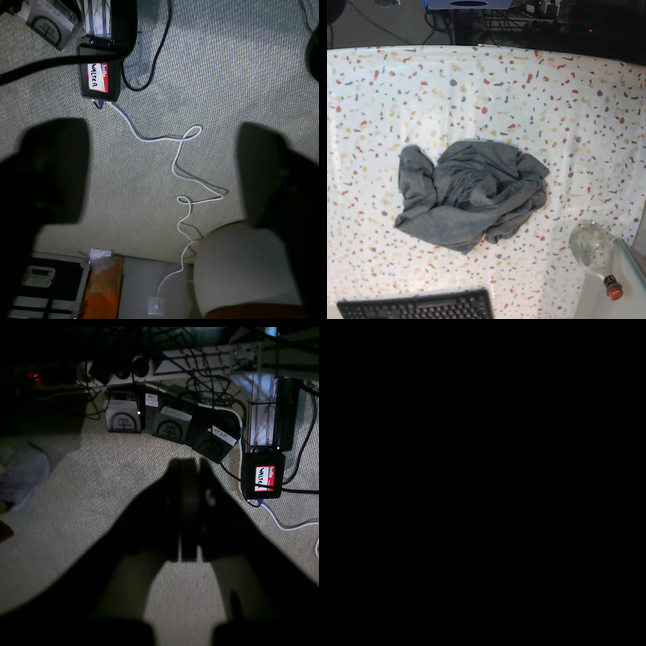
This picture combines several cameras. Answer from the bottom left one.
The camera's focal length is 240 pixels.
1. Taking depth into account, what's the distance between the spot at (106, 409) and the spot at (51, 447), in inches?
9.2 in
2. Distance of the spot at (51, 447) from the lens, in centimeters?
77.4 cm
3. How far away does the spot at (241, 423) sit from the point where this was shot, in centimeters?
65.0 cm
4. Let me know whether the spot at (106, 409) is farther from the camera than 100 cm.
No
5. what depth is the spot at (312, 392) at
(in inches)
24.9 in
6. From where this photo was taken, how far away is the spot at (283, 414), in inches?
23.5 in
